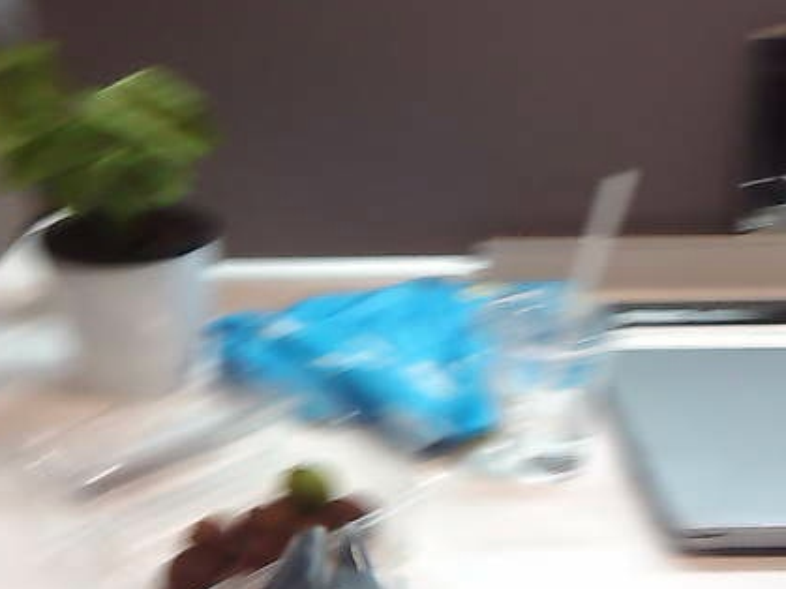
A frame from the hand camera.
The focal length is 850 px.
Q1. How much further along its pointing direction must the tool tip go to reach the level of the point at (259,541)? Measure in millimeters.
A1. 261 millimetres

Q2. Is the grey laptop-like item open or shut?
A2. It looks shut

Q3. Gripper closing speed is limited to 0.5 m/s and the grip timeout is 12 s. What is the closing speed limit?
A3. The gripper closing speed limit is 0.5 m/s.

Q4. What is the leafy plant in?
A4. The leafy plant is in a white pot.

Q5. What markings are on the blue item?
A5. It has blurry white or pale patches on it.

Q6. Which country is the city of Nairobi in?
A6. Kenya

